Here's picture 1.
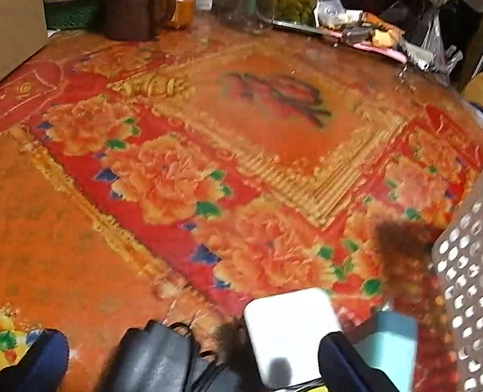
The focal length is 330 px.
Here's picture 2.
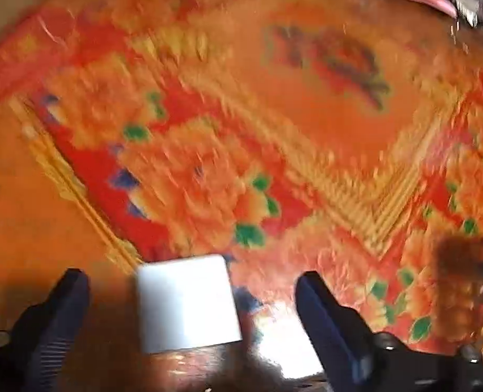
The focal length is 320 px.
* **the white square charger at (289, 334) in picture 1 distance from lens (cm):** 14.4
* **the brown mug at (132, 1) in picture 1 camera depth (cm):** 39.0
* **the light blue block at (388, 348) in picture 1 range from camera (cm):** 13.5
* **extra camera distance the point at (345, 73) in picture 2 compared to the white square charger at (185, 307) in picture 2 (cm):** 14.6
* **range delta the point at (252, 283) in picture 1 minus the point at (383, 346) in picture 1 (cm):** 6.5
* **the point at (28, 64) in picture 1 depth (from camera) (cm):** 35.9
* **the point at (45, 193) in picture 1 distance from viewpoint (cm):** 21.7
